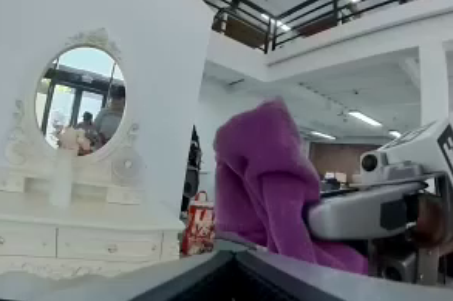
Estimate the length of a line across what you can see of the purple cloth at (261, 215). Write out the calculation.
Actual span ≈ 6.7 cm
Edge pixels: (230, 232), (318, 185)
Apparent span = √((318 − 230)² + (232 − 185)²) = 100 px
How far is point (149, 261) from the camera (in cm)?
84.6
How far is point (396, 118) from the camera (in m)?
4.30
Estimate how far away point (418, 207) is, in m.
0.15
